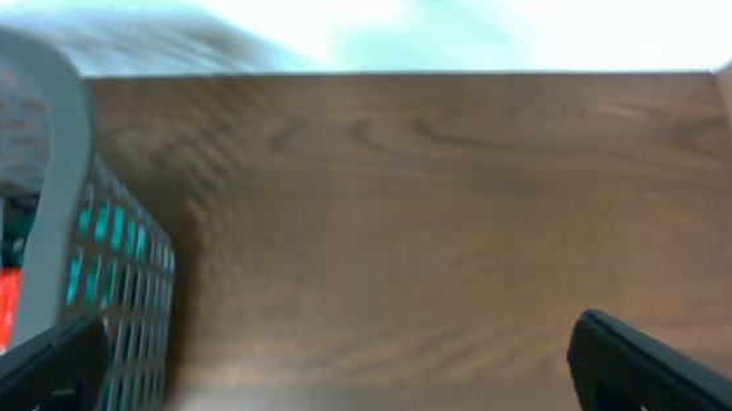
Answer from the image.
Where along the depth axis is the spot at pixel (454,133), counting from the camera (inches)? 20.0
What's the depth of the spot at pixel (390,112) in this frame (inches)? 20.0
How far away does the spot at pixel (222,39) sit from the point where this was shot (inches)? 17.6
